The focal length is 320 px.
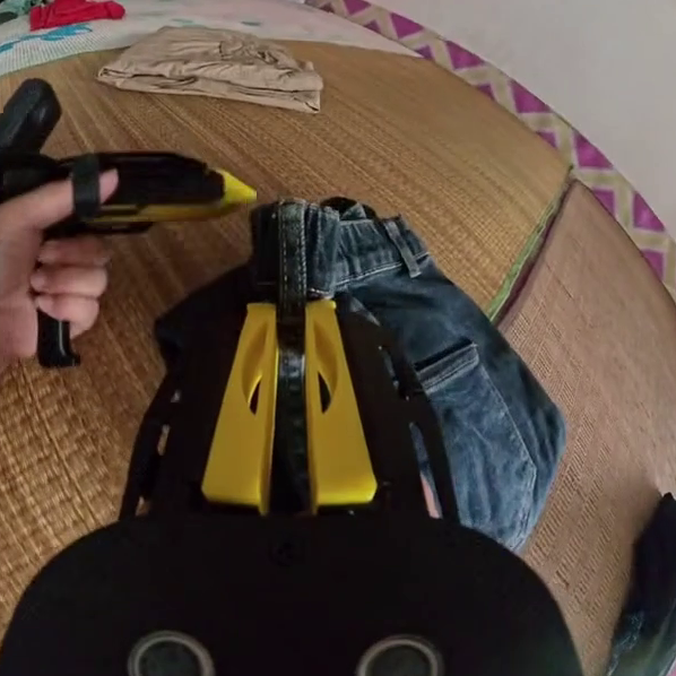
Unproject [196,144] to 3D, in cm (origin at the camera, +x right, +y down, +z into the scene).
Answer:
(-25.3, -35.1, 48.2)

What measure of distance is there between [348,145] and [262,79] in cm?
28.9

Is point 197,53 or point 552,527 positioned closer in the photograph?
point 552,527

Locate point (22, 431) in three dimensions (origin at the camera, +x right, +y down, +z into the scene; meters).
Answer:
(-0.316, 0.107, 0.222)

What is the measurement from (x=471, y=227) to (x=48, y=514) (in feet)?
2.75

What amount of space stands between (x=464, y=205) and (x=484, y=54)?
5.975 ft

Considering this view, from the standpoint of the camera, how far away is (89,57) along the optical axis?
1.739 feet

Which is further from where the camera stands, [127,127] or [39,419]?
[127,127]

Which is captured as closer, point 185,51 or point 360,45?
point 185,51

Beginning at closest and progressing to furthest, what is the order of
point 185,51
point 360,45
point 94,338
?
point 94,338
point 185,51
point 360,45

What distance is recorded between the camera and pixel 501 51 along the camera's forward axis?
139.9 cm

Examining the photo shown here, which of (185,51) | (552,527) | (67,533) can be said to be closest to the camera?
(67,533)

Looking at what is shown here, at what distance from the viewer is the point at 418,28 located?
5.230 ft

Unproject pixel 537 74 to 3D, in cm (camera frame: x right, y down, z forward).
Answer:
(130.2, -155.2, 135.9)

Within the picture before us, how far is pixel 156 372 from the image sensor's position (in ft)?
1.01

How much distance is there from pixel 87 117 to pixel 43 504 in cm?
69.1

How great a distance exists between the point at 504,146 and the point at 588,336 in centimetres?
90.0

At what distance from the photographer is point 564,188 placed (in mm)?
1211

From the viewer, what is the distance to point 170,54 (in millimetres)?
565

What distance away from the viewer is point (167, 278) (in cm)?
35.7

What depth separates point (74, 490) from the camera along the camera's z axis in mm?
227

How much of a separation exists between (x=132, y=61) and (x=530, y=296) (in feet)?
3.56

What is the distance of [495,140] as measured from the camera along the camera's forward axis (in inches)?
43.23
